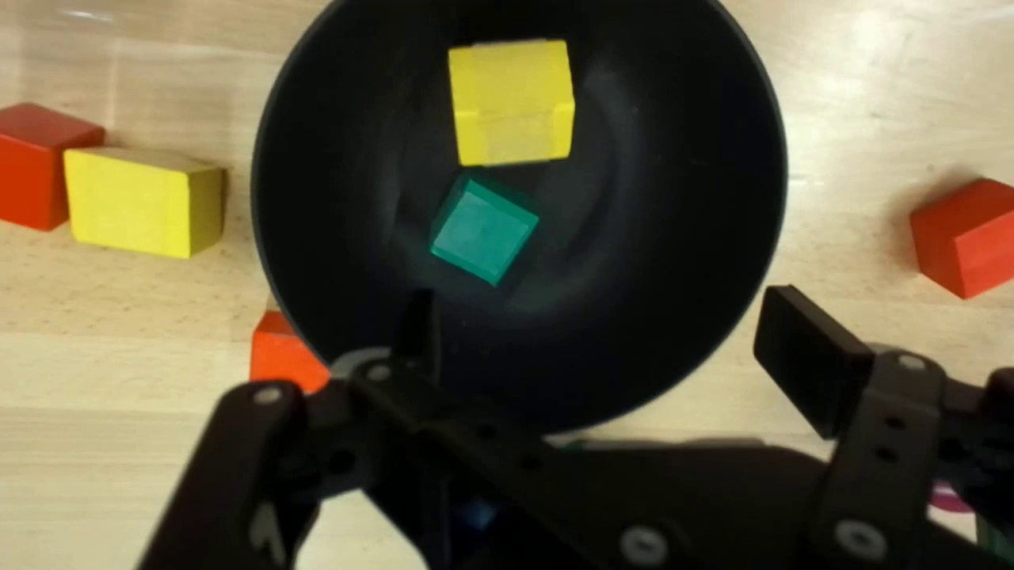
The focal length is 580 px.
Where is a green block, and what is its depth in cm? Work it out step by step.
Location: (484, 226)
Edge pixels: (462, 268), (503, 187)
Span in pixels = √((503 - 462)² + (268 - 187)²) = 91 px
Real span ≈ 3.6 cm
Distance = focal length × real span / span in pixels = 580 × 3.6 / 91 = 22.9 cm
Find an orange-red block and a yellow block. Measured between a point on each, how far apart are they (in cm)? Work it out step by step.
Orange-red block: pixel (962, 226), depth ≈ 25.2 cm
Yellow block: pixel (512, 89), depth ≈ 19.5 cm
Difference in the image plane ≈ 19.9 cm
Depth difference = 25.2 - 19.5 = 5.7 cm
Straight-line distance = √(difference in the image plane² + depth difference²) = √(19.9² + 5.7²) = 20.7 cm
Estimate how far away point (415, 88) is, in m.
0.222
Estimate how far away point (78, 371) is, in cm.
27.0
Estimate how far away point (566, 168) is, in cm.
24.2
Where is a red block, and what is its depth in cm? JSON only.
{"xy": [40, 131], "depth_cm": 20.0}
